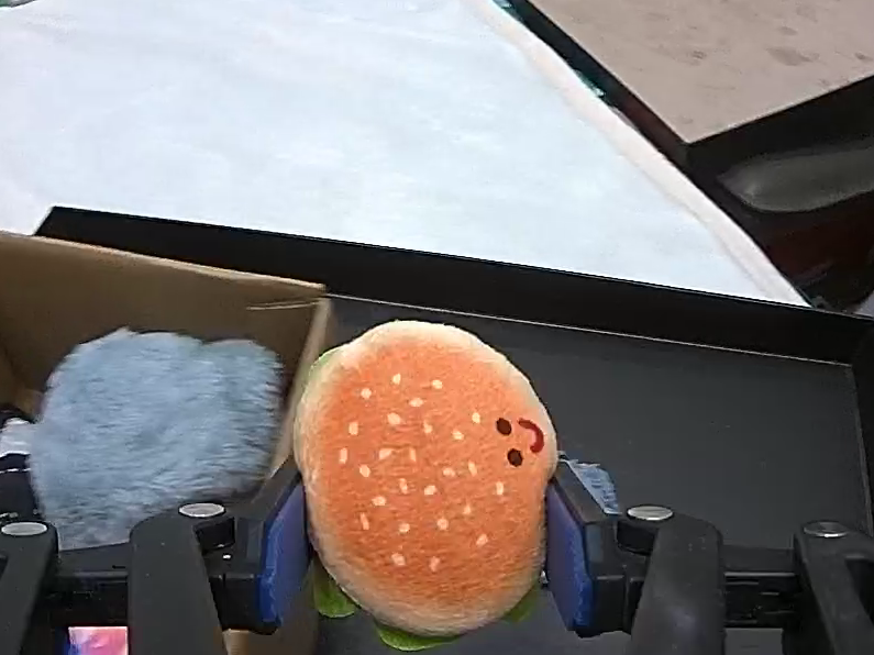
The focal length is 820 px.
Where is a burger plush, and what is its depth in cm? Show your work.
Pixel: (424, 489)
Edges: (302, 479), (550, 479)
Span in pixels = 550 − 302 = 248 px
True span ≈ 3.7 cm
Distance = focal length × true span ÷ span in pixels = 820 × 3.7 ÷ 248 = 12.2 cm
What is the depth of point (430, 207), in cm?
43.9
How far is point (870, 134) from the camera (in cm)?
55.2
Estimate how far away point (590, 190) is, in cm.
44.6
